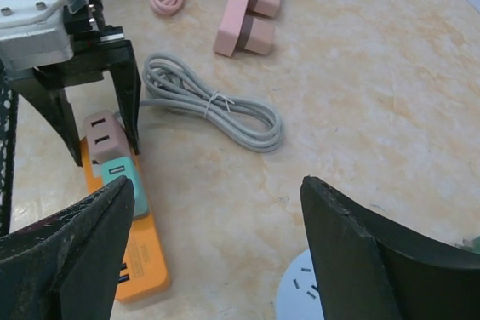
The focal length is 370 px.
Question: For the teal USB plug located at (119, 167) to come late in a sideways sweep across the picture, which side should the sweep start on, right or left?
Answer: right

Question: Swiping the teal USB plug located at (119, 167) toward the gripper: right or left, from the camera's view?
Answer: right

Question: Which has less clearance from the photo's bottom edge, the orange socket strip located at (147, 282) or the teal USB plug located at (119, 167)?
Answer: the orange socket strip

